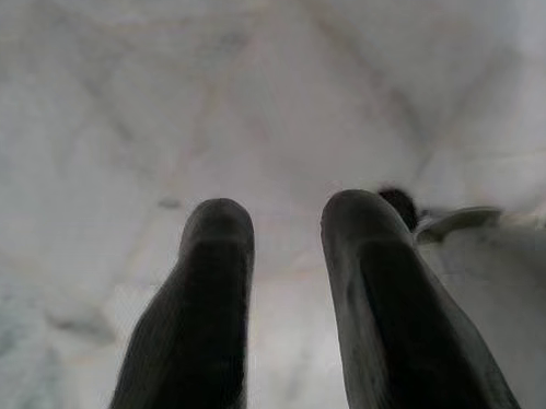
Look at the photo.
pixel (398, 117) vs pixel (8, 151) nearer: pixel (398, 117)
